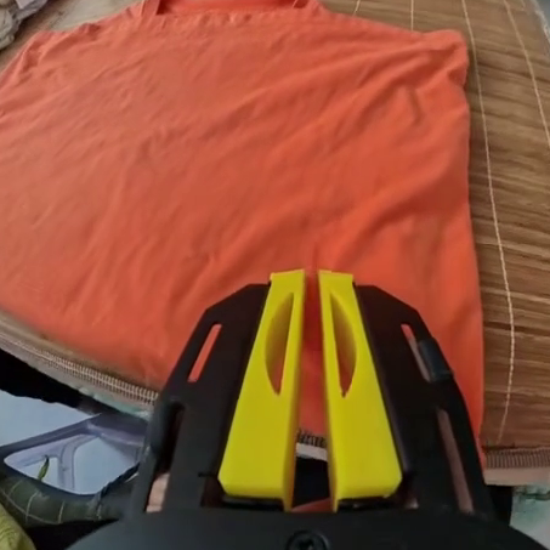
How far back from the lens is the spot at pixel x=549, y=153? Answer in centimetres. about 21.1 cm
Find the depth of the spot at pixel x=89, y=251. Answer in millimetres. about 206 mm
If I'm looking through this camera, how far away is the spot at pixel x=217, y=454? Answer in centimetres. about 6.3 cm
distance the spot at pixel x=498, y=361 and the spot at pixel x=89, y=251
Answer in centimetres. about 25.3 cm
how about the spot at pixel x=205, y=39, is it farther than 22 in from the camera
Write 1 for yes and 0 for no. 0
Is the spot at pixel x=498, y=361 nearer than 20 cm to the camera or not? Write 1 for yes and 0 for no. 1
